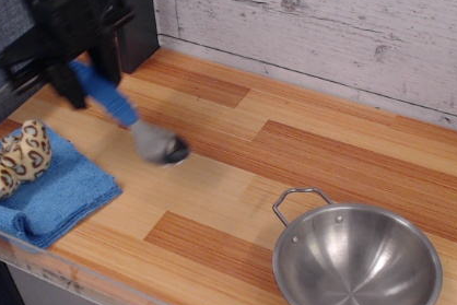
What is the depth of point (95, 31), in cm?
42.0
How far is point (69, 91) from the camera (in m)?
0.46
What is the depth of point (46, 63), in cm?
43.8
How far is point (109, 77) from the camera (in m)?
0.49
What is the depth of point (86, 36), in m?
0.42
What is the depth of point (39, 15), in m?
0.41
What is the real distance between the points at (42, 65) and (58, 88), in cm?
2.0
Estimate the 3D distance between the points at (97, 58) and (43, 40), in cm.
5.5
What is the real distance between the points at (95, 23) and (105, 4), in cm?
3.2
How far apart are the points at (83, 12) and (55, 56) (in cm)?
5.4
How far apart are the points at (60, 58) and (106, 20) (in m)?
0.04
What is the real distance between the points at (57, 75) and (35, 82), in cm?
1.6
